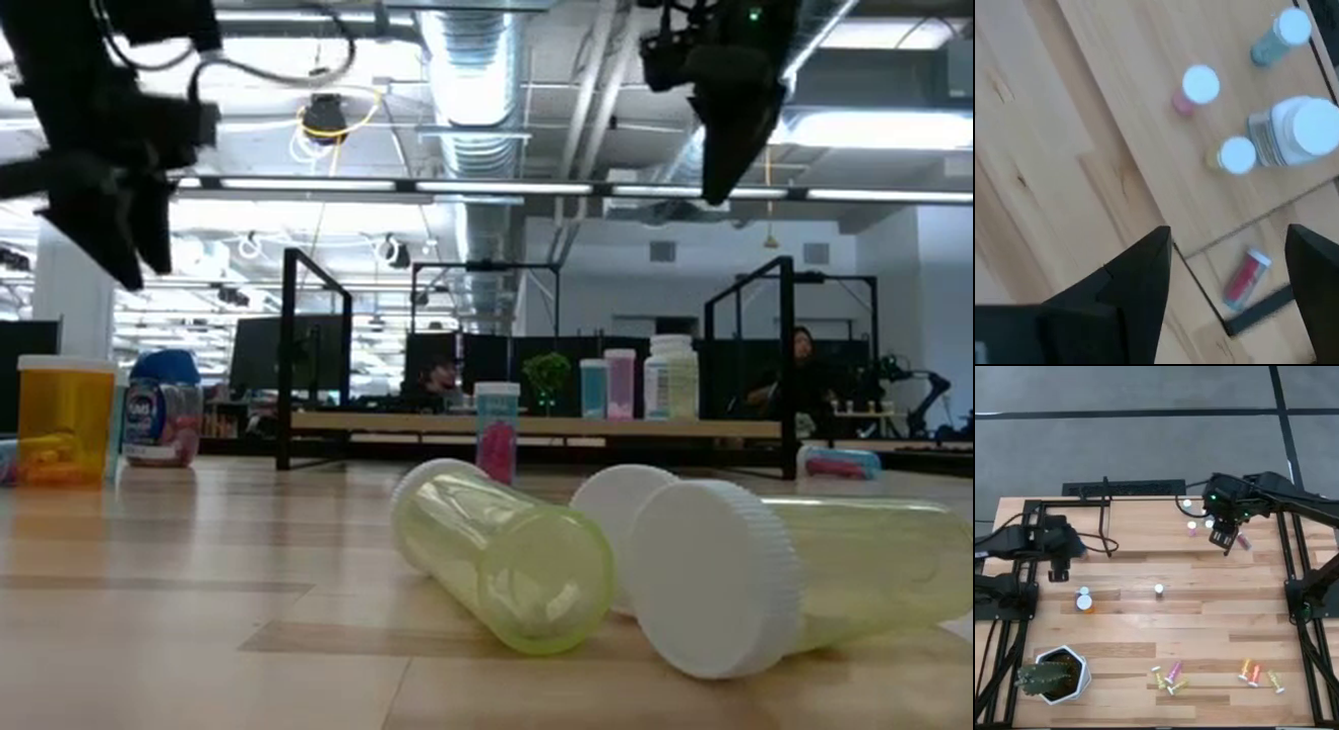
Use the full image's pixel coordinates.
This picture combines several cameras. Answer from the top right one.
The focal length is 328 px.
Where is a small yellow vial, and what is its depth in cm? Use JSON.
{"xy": [1236, 157], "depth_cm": 23.4}
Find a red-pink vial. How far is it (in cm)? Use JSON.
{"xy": [1247, 275], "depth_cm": 33.9}
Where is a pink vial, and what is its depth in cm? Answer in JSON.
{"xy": [1196, 88], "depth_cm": 22.6}
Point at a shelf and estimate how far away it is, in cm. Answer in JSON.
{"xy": [1133, 131], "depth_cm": 27.8}
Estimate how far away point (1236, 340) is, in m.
0.355
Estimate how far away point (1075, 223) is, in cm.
31.3
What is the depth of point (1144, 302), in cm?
7.3
